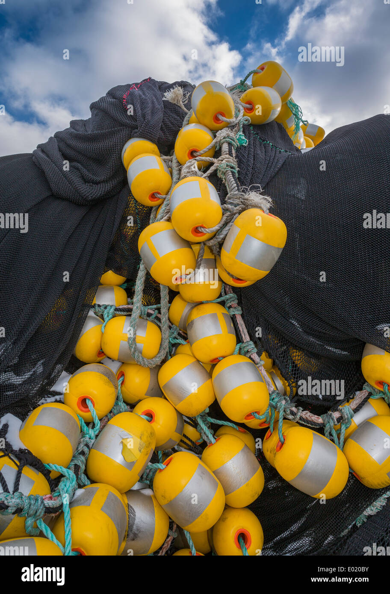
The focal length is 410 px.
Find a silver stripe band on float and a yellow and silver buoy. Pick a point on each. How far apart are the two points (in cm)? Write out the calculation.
Silver stripe band on float: pixel (186, 495), depth ≈ 92.9 cm
Yellow and silver buoy: pixel (122, 451), depth ≈ 94.7 cm
Difference across the image ≈ 17.4 cm
Depth difference = 94.7 − 92.9 = 1.8 cm
Total distance = √(difference across the image² + depth difference²) = √(17.4² + 1.8²) = 17.5 cm
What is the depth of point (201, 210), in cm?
98.7
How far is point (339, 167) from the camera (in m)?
1.123
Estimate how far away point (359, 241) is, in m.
1.054
